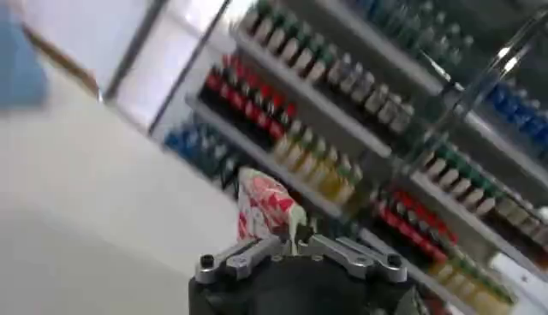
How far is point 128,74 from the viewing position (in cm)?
190.8

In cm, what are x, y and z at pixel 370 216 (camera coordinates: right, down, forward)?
(40.6, 23.7, 119.7)

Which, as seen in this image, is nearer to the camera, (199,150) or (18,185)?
(18,185)

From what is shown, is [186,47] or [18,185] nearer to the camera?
[18,185]

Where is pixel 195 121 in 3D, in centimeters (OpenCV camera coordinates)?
(-41.0, -20.3, 146.4)

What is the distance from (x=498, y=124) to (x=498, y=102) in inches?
3.87

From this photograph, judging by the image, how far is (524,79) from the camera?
1.283 m

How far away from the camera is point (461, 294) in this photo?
136.1 cm

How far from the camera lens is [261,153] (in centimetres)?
127.3

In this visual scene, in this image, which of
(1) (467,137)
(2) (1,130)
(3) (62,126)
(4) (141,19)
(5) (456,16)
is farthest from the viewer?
(4) (141,19)

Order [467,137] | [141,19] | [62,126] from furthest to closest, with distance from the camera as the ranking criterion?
[141,19]
[467,137]
[62,126]

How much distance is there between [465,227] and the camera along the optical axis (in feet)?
5.268

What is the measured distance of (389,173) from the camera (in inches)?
46.92

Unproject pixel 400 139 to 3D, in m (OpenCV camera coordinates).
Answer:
(0.561, -0.095, 1.259)

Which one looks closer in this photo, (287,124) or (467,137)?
(287,124)

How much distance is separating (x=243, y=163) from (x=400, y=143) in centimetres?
75.7

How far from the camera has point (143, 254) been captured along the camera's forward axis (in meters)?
0.356

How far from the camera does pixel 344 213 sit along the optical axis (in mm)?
1286

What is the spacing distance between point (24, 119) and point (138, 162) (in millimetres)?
167

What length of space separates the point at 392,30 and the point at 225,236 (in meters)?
1.189

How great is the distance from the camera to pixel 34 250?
0.278 metres

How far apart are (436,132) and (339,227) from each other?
56.2cm

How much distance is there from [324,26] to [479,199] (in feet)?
3.638
